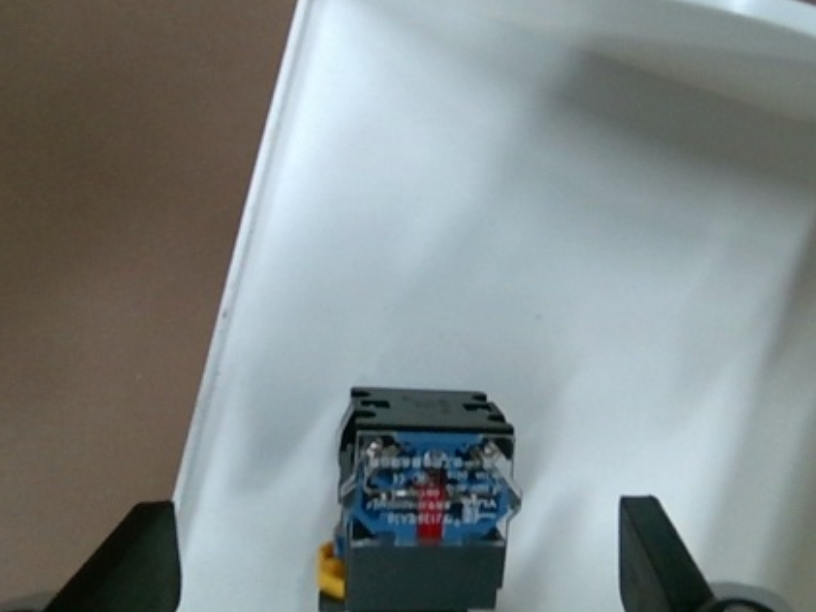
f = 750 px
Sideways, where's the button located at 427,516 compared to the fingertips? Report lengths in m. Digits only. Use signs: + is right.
0.006
